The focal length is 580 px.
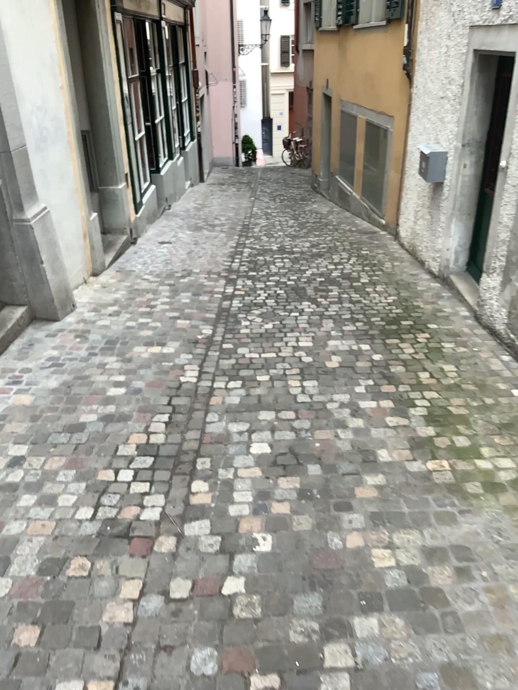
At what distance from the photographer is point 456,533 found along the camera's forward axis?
2217 mm

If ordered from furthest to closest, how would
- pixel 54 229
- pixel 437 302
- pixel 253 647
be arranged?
pixel 437 302
pixel 54 229
pixel 253 647

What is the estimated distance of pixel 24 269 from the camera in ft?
14.1

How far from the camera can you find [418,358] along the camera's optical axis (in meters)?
3.82

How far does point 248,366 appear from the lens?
149 inches

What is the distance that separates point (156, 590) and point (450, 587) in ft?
3.32

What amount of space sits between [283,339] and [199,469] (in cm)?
168

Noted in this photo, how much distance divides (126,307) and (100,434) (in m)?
2.03

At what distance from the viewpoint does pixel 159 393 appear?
3436mm

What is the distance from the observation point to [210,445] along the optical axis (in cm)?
291

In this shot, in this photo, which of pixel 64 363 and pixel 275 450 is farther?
pixel 64 363

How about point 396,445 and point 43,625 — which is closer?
point 43,625

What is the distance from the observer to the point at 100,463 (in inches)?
108

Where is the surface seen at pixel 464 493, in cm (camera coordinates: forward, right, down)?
(244, 87, 66)

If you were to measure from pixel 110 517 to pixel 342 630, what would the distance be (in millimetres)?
1047

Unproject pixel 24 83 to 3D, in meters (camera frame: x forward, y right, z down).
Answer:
(4.26, -1.72, -1.87)

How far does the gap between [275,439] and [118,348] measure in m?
1.61

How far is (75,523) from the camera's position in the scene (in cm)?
234

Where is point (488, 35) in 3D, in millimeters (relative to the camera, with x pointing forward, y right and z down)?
(4223, 1678, -2205)

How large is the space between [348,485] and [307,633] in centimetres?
80

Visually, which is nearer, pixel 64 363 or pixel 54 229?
pixel 64 363

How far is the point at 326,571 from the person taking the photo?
6.81 feet

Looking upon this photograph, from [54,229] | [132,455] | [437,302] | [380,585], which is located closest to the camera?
[380,585]
